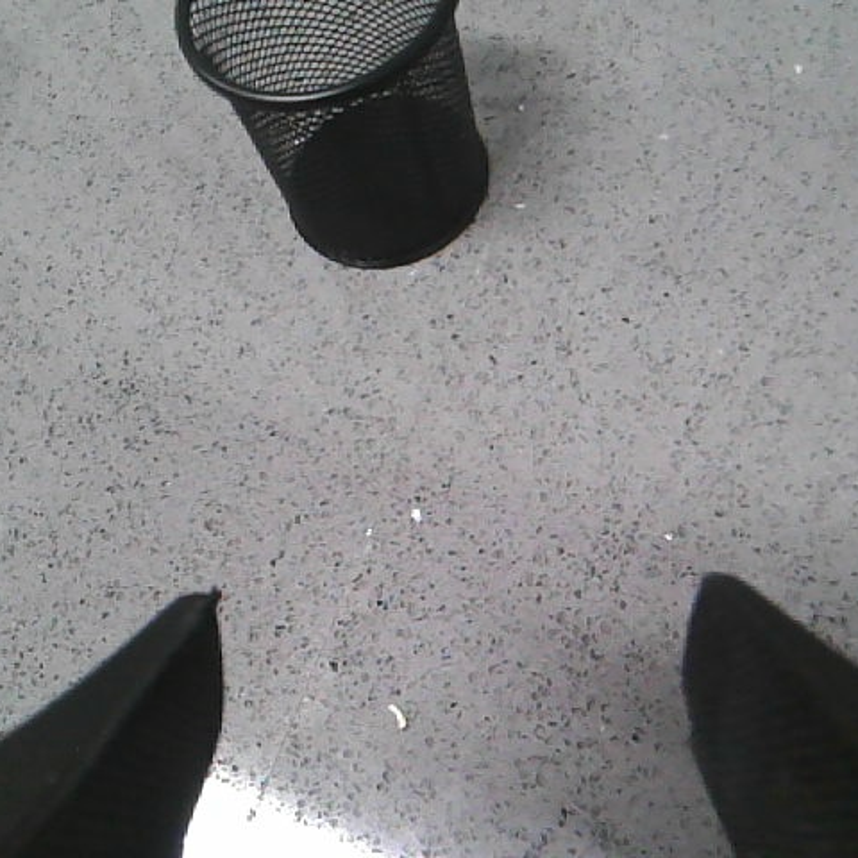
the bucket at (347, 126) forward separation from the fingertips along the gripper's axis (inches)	7
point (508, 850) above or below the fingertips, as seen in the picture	below
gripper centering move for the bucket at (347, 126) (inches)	left by 1, up by 2
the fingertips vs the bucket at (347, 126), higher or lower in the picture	lower
